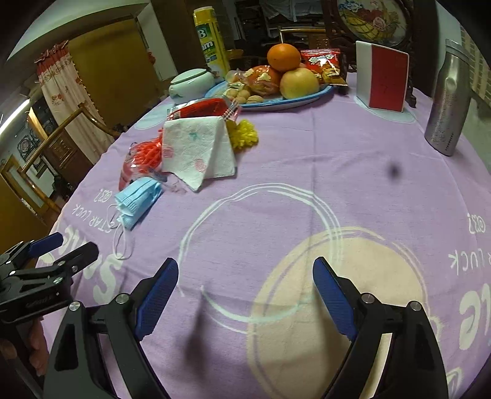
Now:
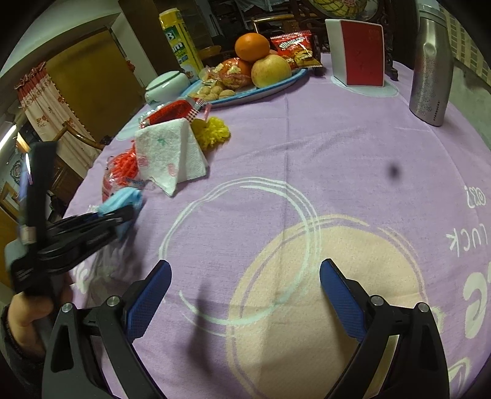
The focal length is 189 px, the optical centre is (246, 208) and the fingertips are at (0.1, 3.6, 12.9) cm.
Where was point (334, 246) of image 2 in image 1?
[354, 255]
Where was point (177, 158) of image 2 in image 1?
[207, 155]
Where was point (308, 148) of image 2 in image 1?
[334, 163]
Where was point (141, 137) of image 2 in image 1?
[171, 128]
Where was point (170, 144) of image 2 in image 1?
[203, 139]
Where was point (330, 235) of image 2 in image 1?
[351, 244]
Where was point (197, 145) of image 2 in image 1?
[230, 145]
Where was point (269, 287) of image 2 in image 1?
[295, 287]
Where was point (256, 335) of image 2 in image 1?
[278, 332]
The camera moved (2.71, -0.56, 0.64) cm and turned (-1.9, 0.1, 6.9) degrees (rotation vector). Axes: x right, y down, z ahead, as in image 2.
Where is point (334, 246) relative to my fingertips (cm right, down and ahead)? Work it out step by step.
Match in image 1: (354, 255)
Lens distortion: too large to triangulate
Depth ≈ 13.3 cm
Right of the camera ≈ 6.8 cm
Down from the camera ≈ 2.9 cm
Offset = (right, down, depth) − fingertips = (6.8, 2.9, 13.3) − (0.1, 3.6, 12.9) = (6.7, -0.7, 0.4) cm
Would closing now pinch that exact spot? no
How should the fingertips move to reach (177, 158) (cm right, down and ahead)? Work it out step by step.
Match in image 1: (207, 155)
Lens distortion: too large to triangulate
Depth ≈ 20.3 cm
Right of the camera ≈ -8.0 cm
Down from the camera ≈ -5.8 cm
Offset = (right, down, depth) − fingertips = (-8.0, -5.8, 20.3) − (0.1, 3.6, 12.9) = (-8.1, -9.4, 7.4) cm
Would closing now pinch that exact spot? no
